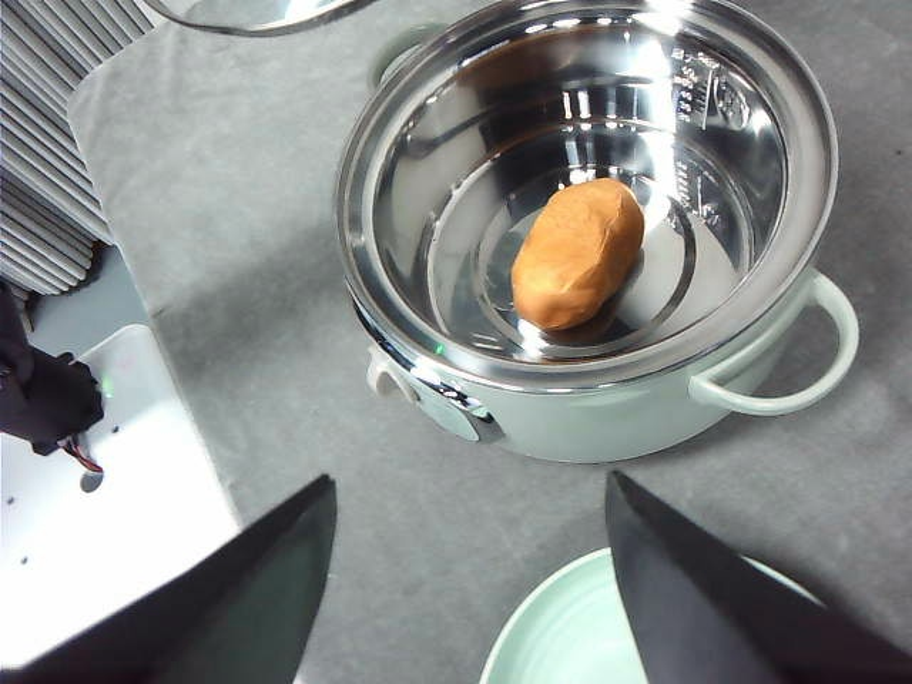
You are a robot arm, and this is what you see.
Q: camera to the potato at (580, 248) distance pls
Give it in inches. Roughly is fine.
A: Roughly 13 in from the viewpoint.
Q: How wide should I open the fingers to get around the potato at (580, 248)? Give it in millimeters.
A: About 57 mm.
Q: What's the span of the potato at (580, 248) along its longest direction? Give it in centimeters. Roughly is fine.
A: Maybe 9 cm.
